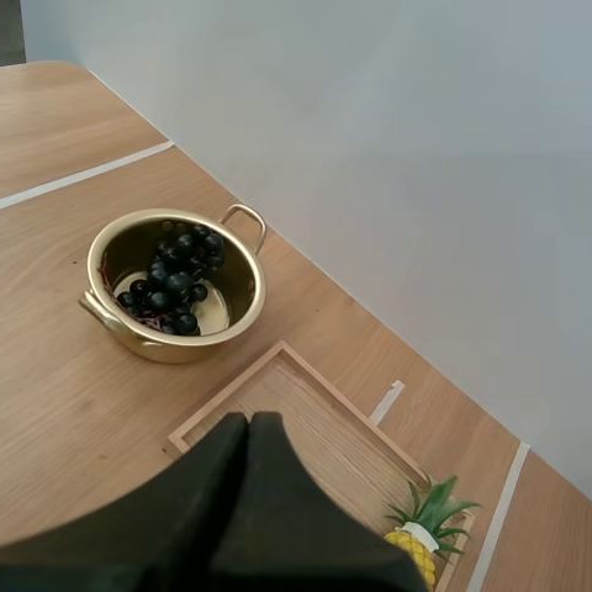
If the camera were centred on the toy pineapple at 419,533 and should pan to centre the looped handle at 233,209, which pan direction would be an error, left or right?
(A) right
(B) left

A

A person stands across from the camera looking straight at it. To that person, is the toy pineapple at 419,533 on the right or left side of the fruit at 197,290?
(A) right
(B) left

B

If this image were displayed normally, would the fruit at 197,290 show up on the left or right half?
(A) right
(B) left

B

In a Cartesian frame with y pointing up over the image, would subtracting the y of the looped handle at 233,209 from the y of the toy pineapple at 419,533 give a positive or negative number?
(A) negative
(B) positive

A

